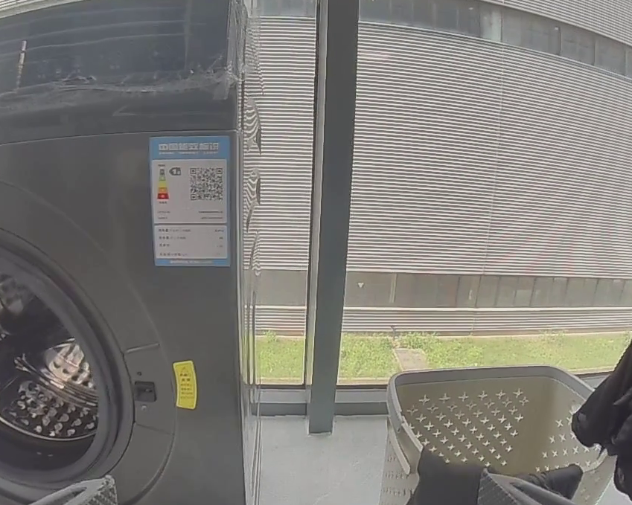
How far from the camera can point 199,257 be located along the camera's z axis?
32.7 cm

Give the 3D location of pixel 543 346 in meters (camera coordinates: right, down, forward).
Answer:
(0.765, 0.299, 1.175)

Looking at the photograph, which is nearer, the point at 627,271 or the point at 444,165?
the point at 444,165

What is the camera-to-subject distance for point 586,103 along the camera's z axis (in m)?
0.98

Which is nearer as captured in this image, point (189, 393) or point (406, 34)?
point (189, 393)

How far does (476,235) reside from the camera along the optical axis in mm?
1050

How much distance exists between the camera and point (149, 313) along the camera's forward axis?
0.34m

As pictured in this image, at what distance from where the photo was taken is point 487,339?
1.14m

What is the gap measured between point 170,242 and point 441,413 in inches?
23.55

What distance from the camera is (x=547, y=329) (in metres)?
1.16

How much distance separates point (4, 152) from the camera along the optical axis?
0.28 metres

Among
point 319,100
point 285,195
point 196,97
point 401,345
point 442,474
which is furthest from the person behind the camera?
point 401,345

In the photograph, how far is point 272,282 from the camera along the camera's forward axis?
1.02 m

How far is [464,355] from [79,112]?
1.17 meters

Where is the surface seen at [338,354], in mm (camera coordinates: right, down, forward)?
(57, 252, 940)

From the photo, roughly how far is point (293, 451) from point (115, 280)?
0.77 m

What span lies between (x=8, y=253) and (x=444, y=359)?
113.5cm

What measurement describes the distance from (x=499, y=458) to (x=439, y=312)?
0.47m

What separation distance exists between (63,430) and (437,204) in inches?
38.22

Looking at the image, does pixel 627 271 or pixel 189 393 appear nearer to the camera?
pixel 189 393

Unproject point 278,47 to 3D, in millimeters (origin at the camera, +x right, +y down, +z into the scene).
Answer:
(-84, -491, 870)

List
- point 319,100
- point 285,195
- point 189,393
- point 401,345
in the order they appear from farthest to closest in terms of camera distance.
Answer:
point 401,345, point 285,195, point 319,100, point 189,393

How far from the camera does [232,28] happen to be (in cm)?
28.9
